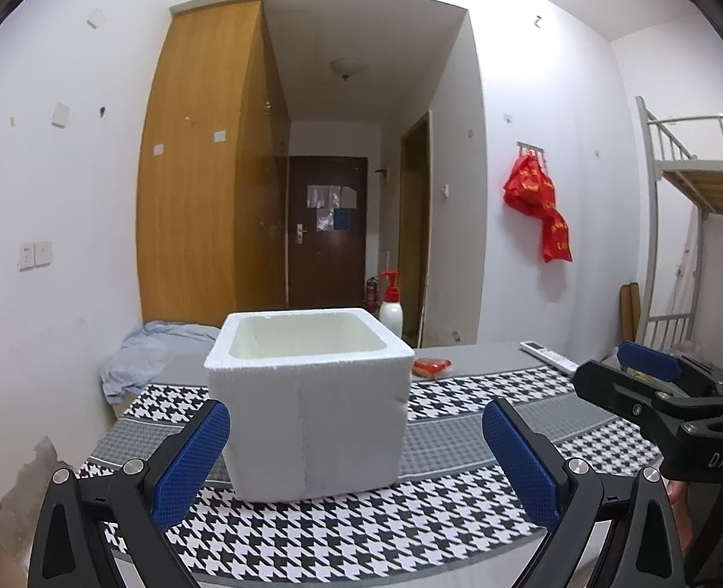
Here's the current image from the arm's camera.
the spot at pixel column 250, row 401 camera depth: 223 millimeters.
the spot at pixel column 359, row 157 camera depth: 3822 millimeters.
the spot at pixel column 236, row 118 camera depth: 1278 millimeters.
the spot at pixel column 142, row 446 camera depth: 295 millimeters.
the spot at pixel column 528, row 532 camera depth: 197 millimeters.
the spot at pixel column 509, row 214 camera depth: 1462 millimeters.
